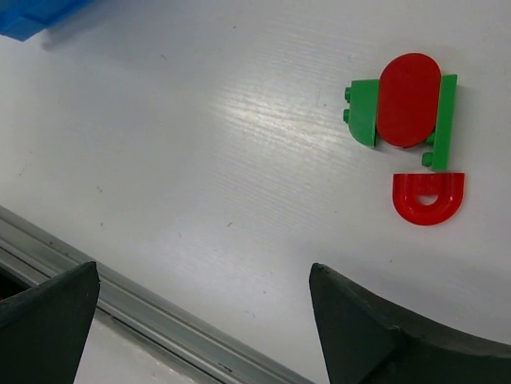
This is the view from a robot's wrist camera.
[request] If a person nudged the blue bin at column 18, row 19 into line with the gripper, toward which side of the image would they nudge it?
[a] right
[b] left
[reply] a
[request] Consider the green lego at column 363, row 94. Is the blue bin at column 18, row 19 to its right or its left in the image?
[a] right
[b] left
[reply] b
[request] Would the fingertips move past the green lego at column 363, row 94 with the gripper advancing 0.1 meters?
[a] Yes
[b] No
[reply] b
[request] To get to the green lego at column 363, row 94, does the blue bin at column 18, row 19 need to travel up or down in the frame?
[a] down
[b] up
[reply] a
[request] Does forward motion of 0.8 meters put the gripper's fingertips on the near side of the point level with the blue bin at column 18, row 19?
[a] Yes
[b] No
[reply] b
